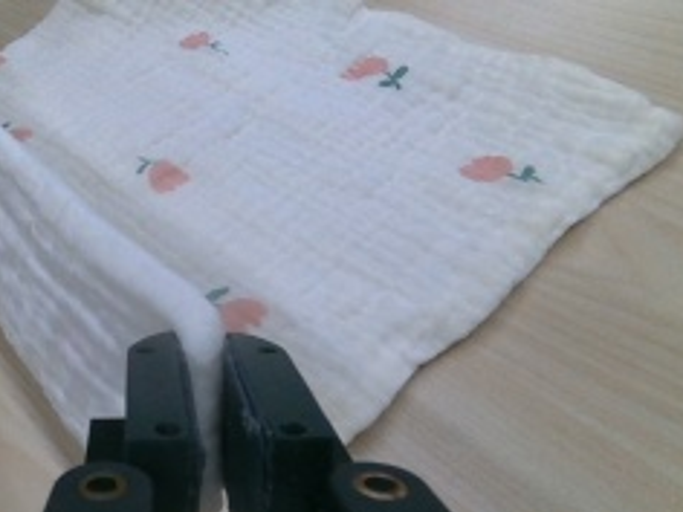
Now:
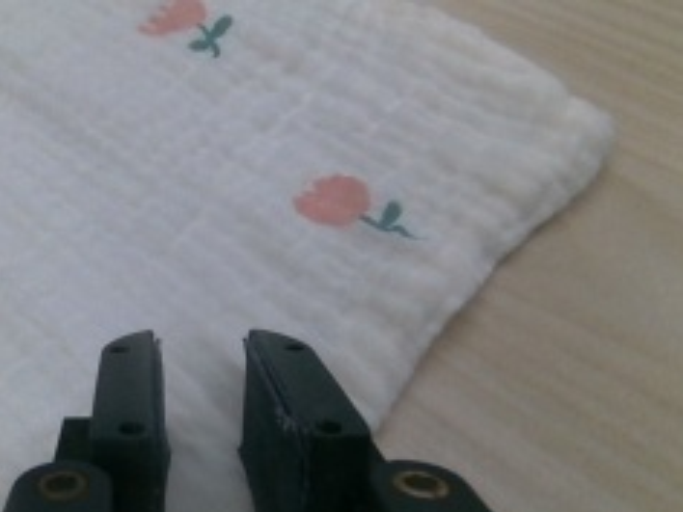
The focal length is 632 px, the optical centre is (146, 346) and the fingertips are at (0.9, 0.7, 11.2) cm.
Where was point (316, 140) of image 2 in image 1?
[472, 137]
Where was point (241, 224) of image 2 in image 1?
[423, 181]
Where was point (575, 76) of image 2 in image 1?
[656, 91]
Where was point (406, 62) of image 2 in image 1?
[535, 90]
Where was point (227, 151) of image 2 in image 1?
[410, 145]
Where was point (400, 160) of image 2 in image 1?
[532, 146]
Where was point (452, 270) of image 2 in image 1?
[571, 202]
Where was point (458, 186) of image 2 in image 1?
[573, 159]
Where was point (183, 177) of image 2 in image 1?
[381, 159]
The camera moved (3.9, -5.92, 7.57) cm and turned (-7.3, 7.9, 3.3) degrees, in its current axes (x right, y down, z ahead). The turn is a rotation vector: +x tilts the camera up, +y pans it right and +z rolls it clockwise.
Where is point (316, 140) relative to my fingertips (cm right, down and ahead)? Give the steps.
Match in image 1: (472, 137)
Lens distortion: small
Without the rotation = (472, 137) rotated by (7.3, -7.9, -3.3) degrees = (368, 42)
Parallax in y = 42 - 140 = -98 px
Pixels from centre = 42 - 346 = -304 px
Depth = (focal length * move down - pixels from centre * move ahead) / parallax = (632 * (-5.92) - (-304) * 7.57) / (-98) = (-3741.44 - (-2301.28)) / (-98) = -1440.16 / (-98) = 14.7 cm
Right of the camera = (x - centre x) * depth / focal length = (316 - 146) * 14.7 / 632 = 4.0 cm
Down from the camera = (y - centre y) * depth / focal length = (140 - 346) * 14.7 / 632 = -4.8 cm
From the fingertips = (right, down, depth) - fingertips = (4.0, -4.8, 14.7) - (0.9, 0.7, 11.2) = (3.1, -5.5, 3.5) cm
Between the fingers? no
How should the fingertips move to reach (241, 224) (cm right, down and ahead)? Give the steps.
Match in image 1: (423, 181)
Lens distortion: small
Without the rotation = (423, 181) rotated by (7.3, -7.9, -3.3) degrees = (322, 89)
Parallax in y = 89 - 224 = -135 px
Pixels from centre = 89 - 346 = -257 px
Depth = (focal length * move down - pixels from centre * move ahead) / parallax = (632 * (-5.92) - (-257) * 7.57) / (-135) = (-3741.44 - (-1945.49)) / (-135) = -1795.95 / (-135) = 13.3 cm
Right of the camera = (x - centre x) * depth / focal length = (241 - 146) * 13.3 / 632 = 2.0 cm
Down from the camera = (y - centre y) * depth / focal length = (224 - 346) * 13.3 / 632 = -2.6 cm
From the fingertips = (right, down, depth) - fingertips = (2.0, -2.6, 13.3) - (0.9, 0.7, 11.2) = (1.1, -3.3, 2.1) cm
Between the fingers? no
